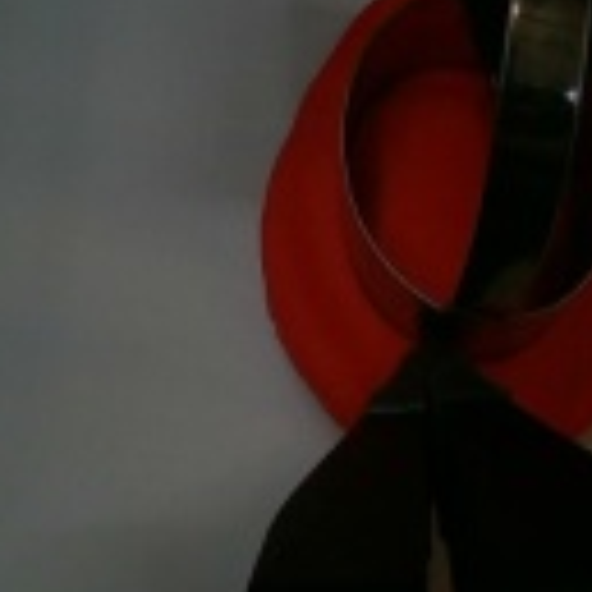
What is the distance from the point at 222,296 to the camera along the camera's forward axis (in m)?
0.17

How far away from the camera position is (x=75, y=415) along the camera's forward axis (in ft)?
0.53

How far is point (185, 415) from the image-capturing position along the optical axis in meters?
0.16

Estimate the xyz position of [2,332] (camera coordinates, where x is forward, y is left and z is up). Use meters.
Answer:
(0.167, 0.063, -0.006)

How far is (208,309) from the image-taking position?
0.17m

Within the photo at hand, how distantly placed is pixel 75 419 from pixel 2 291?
28mm

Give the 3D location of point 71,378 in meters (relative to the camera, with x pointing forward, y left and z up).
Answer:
(0.164, 0.047, -0.013)

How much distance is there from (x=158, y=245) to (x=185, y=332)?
0.056ft

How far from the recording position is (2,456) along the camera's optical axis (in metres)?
0.16

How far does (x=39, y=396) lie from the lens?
6.43 inches

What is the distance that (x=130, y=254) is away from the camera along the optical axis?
17.0cm

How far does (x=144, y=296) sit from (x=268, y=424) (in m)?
0.04

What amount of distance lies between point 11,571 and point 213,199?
71 millimetres

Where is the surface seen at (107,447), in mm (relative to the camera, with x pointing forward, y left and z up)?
(160, 39, -24)

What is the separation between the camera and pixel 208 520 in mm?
156

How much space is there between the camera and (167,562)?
15.4 centimetres

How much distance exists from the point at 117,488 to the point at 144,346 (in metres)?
0.02
